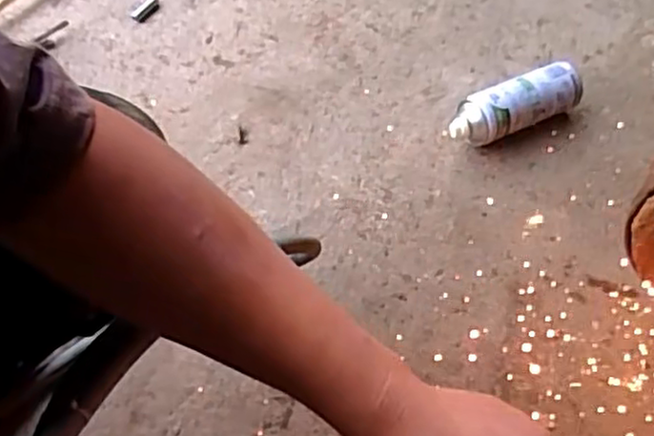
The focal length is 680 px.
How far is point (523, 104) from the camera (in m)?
0.878
